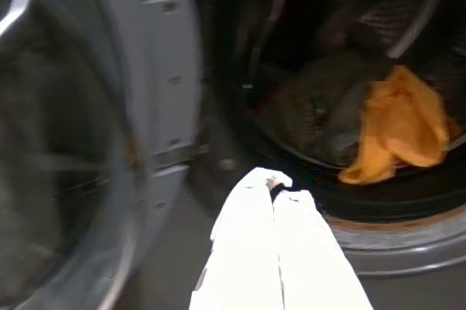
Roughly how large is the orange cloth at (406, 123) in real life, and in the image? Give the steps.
Actual size ≈ 13.7 cm
Edge pixels: (388, 178), (421, 79)
Size in the image = √((421 − 388)² + (178 − 79)²) = 104 px
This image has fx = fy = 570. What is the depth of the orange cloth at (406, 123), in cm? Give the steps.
Distance from the camera = focal length × actual size ÷ size in the image = 570 × 13.7 ÷ 104 = 75.1 cm
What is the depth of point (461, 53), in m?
1.01
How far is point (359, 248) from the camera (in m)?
0.72
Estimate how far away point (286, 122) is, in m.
0.78
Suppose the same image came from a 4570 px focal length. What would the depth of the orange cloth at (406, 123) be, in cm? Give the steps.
Distance from the camera = focal length × actual size ÷ size in the image = 4570 × 13.7 ÷ 104 = 602.0 cm
